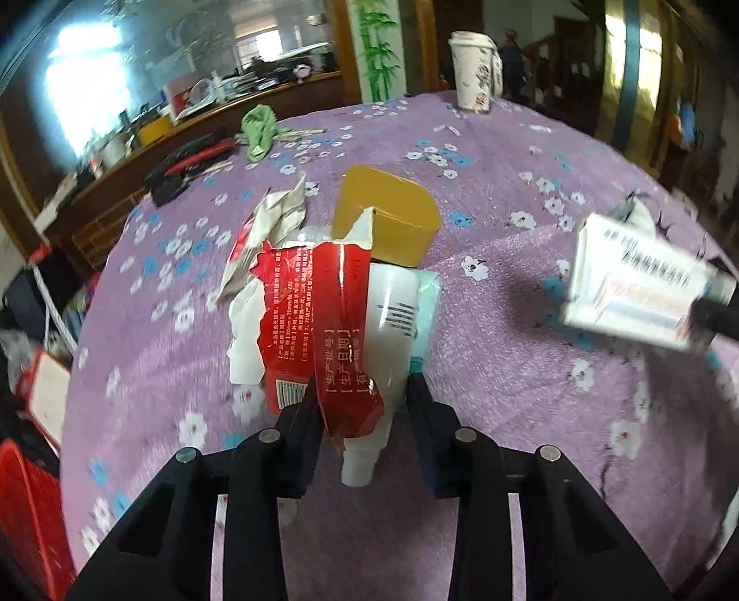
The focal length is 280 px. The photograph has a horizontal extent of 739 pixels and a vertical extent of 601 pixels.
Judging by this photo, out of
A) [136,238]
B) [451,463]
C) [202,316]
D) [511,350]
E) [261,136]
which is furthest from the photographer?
[261,136]

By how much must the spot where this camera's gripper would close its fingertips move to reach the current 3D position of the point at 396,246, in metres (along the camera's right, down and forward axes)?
(0.016, -0.068, 0.020)

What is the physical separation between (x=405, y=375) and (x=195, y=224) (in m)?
0.313

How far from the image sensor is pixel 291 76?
0.520m

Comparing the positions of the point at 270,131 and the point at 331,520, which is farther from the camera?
the point at 270,131

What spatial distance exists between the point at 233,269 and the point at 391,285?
134mm

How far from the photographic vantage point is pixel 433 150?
0.327 m

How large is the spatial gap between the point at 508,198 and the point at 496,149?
14.3cm

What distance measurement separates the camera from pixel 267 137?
1.315 ft

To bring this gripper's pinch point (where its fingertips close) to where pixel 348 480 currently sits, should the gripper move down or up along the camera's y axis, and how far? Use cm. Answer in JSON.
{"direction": "down", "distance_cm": 4.3}

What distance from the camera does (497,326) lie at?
0.527 feet

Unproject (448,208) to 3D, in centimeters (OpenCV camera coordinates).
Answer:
(7.4, -9.1, 24.2)

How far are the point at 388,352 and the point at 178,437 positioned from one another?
14.5 centimetres

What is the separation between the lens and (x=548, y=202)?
0.772 feet

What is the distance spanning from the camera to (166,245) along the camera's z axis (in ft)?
0.885

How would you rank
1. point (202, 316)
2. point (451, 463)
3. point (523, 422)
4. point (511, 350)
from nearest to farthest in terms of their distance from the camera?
point (451, 463), point (523, 422), point (511, 350), point (202, 316)

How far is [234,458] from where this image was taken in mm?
62

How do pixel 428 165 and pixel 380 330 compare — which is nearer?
pixel 380 330

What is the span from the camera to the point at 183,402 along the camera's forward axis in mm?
150

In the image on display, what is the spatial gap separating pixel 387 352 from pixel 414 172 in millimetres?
256

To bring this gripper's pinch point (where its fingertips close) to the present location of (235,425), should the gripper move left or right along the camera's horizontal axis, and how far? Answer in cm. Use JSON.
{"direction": "left", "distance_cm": 7.6}

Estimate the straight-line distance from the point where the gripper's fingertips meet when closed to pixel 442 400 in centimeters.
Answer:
4.2

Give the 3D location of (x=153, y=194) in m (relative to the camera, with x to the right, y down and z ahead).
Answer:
(-0.356, -0.188, 0.343)

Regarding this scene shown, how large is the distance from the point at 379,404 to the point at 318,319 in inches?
1.39

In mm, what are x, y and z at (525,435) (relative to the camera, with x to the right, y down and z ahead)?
(81, 66, 119)

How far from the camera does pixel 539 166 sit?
285 mm

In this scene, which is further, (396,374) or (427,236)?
(427,236)
